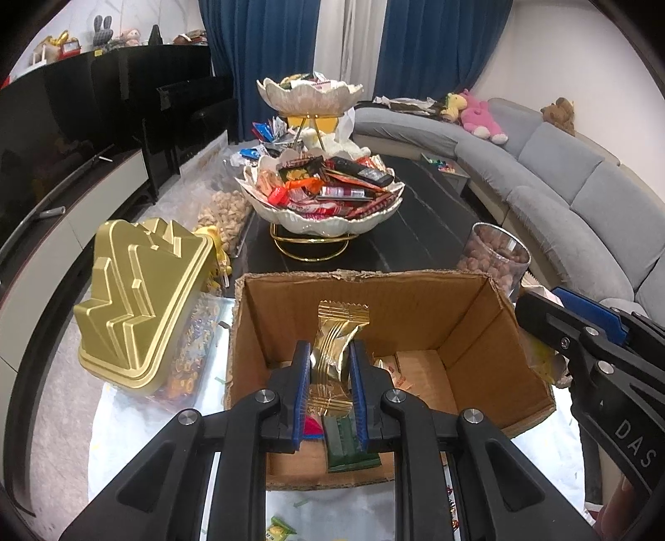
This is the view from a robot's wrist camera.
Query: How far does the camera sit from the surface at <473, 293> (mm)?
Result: From the viewpoint of this photo, the surface at <473, 293> is 230 millimetres away.
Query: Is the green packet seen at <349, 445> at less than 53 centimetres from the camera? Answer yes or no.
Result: yes
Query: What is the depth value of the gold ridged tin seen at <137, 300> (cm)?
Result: Along the camera's viewing axis, the gold ridged tin seen at <137, 300> is 18.7 centimetres out.
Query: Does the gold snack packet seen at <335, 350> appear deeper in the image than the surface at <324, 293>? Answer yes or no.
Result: no
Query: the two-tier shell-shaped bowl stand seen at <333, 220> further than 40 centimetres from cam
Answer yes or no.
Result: no
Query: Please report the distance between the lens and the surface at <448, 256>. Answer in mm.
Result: The camera sees the surface at <448, 256> at a depth of 474 millimetres.
